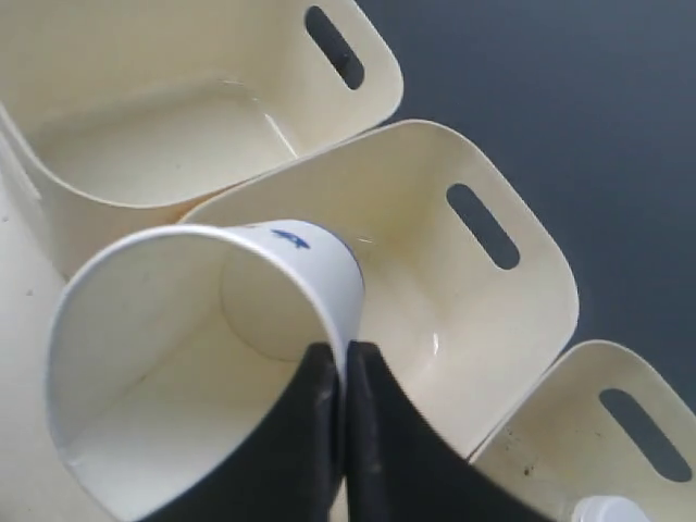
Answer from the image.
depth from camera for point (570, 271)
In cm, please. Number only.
35.2

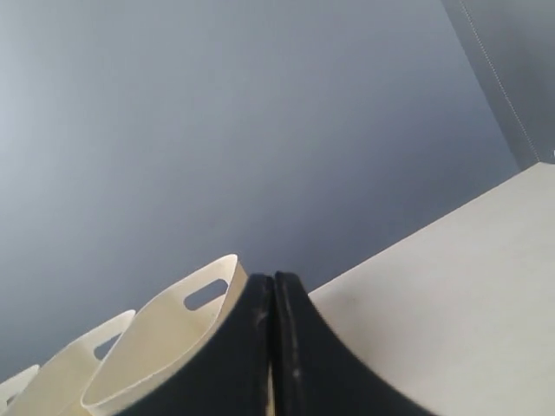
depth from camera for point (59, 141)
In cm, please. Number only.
91.4

